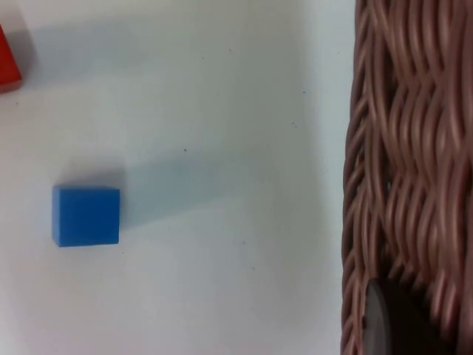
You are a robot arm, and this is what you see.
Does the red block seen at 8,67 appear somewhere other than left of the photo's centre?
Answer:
no
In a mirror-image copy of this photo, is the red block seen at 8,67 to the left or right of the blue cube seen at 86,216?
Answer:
right
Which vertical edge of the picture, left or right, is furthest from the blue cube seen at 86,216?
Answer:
right
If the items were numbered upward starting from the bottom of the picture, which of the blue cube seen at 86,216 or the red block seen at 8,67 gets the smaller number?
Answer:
the blue cube
